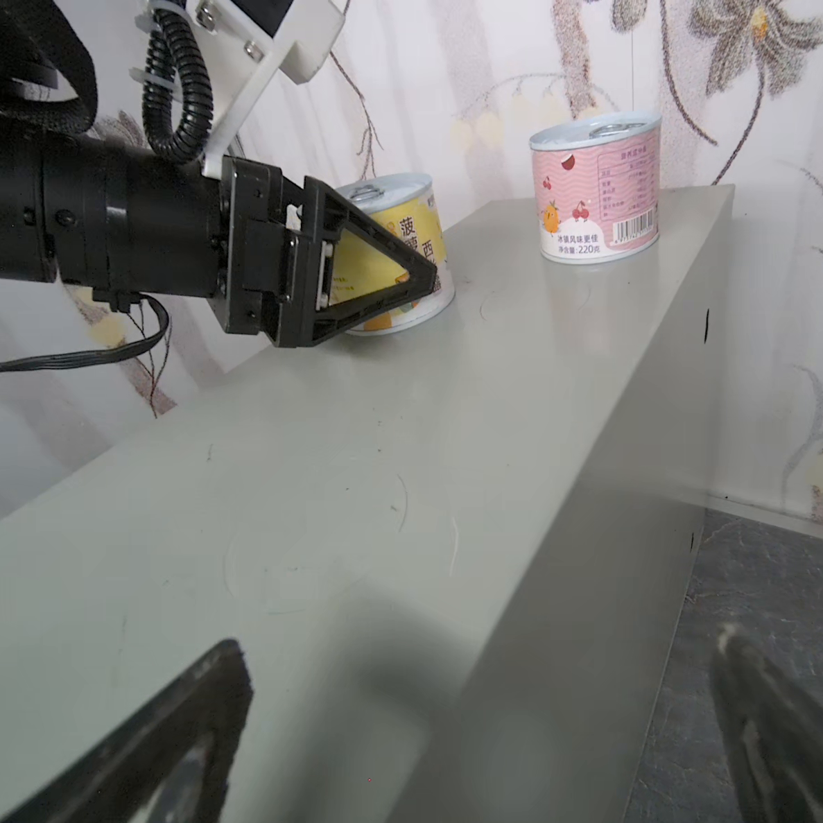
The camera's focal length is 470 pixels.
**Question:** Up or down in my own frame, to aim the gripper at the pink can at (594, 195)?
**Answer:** Up.

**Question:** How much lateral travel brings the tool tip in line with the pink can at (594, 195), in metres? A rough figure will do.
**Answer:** 0.07 metres right.

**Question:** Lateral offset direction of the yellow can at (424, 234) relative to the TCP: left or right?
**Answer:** Left.

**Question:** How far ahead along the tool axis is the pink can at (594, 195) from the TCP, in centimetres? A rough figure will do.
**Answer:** 22 centimetres.

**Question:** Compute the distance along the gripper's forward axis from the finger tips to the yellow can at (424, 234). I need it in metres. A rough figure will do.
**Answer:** 0.20 metres.

